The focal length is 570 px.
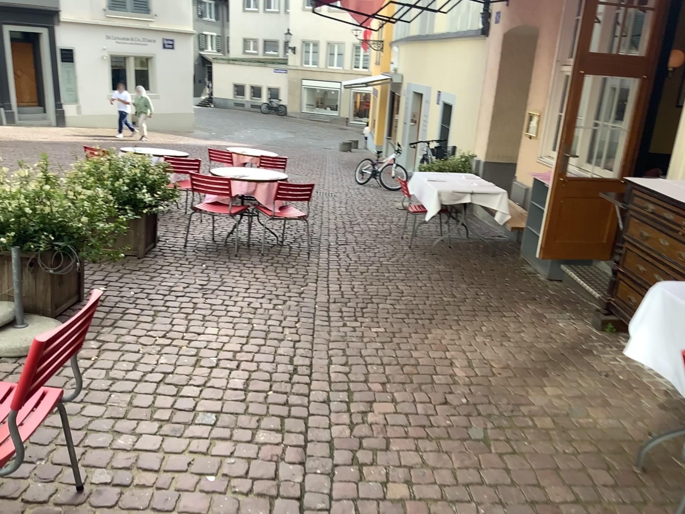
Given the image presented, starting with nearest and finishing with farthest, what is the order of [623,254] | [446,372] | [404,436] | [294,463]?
[294,463] → [404,436] → [446,372] → [623,254]

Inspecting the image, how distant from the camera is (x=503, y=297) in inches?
184

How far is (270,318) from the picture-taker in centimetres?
390

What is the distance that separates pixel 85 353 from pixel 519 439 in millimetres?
2214

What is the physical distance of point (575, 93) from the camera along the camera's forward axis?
4.61 metres

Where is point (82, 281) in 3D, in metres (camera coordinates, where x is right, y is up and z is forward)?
(-1.69, -0.16, 3.80)

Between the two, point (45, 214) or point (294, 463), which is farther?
point (45, 214)

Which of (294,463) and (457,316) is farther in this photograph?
(457,316)

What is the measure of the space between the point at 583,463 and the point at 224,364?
182 cm

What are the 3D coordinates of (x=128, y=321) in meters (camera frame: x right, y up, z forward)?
(-1.30, -0.40, 3.57)

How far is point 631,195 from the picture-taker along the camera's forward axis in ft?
12.1

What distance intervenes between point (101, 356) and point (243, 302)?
1.28m

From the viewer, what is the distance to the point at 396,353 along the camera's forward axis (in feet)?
11.3

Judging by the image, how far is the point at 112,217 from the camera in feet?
13.2

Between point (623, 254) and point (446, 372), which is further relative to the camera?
point (623, 254)

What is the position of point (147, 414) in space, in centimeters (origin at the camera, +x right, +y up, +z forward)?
(-84, -70, 252)

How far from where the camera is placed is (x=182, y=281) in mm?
4500

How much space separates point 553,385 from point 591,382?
0.24 metres

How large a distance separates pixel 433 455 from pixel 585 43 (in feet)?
11.9

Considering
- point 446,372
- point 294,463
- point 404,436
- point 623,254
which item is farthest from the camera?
point 623,254

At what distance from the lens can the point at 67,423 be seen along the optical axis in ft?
6.54

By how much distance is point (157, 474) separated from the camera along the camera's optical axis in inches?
84.1

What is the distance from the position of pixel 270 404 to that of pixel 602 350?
86.9 inches
